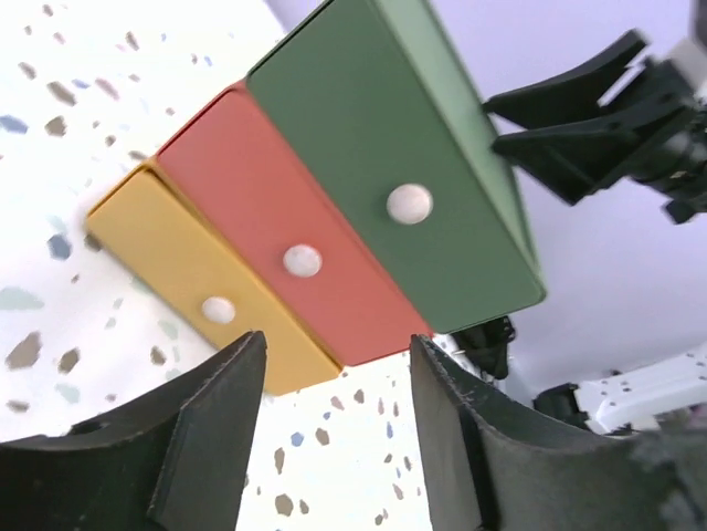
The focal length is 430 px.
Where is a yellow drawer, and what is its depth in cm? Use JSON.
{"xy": [140, 224], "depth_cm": 25.8}
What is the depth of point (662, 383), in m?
0.558
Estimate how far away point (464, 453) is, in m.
0.074
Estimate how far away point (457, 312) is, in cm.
25.3
